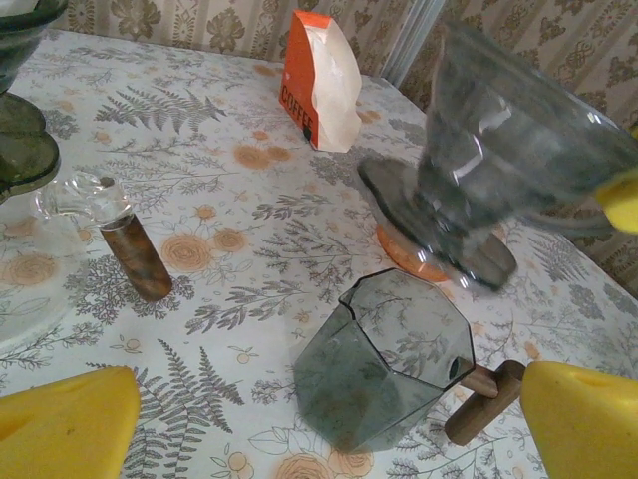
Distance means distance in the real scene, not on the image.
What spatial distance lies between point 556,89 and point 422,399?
0.513 feet

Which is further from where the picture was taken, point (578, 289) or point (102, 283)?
point (578, 289)

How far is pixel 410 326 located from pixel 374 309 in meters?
0.023

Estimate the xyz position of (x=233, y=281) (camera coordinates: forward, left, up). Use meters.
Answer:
(0.320, 0.073, -0.034)

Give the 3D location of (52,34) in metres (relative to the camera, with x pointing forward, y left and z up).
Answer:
(0.475, 0.334, 0.254)

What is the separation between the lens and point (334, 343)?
228 millimetres

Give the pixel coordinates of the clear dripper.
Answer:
(509,149)

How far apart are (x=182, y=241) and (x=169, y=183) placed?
0.077m

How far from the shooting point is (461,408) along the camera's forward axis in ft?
0.884

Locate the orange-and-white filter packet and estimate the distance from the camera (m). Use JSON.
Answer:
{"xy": [319, 79], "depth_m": 0.485}

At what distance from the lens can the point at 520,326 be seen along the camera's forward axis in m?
0.427

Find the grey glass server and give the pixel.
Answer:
(389, 369)

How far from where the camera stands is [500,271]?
7.24 inches

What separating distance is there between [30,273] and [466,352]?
28.5 cm

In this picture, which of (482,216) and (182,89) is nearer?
(482,216)

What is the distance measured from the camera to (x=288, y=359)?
0.290m

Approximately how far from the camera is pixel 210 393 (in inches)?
9.86

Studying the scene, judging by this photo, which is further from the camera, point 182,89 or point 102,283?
point 182,89

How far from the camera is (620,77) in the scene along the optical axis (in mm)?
604

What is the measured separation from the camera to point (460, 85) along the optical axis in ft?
0.471
